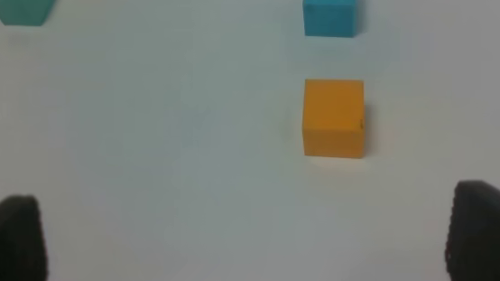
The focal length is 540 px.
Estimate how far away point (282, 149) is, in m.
0.380
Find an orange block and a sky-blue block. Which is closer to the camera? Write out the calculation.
Orange block: at (334, 117), depth ~ 35.2 cm
Sky-blue block: at (330, 1), depth ~ 40.7 cm
Compare the depths: 35.2 < 40.7
Closer to the camera: orange block
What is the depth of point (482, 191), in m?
0.109
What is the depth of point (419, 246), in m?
0.326
